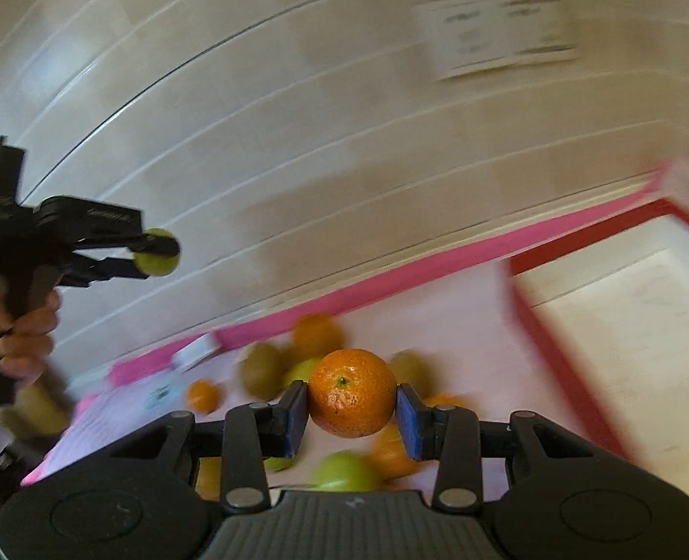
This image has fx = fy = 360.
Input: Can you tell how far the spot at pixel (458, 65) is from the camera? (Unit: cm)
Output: The spot at pixel (458, 65) sits about 32 cm away.
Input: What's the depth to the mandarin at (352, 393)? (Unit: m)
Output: About 0.12 m from the camera.
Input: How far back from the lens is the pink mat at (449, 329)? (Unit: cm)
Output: I'd estimate 35 cm.
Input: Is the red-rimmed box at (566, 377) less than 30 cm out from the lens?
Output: Yes.
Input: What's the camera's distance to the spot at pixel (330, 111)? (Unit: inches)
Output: 14 in or so.
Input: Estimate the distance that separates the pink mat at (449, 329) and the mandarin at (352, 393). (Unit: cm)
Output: They're about 25 cm apart.
